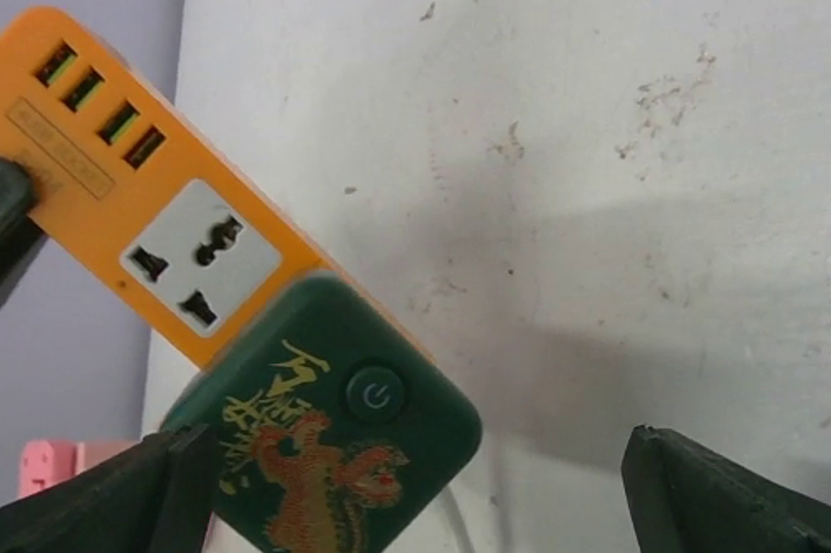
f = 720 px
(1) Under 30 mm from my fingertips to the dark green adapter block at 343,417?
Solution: yes
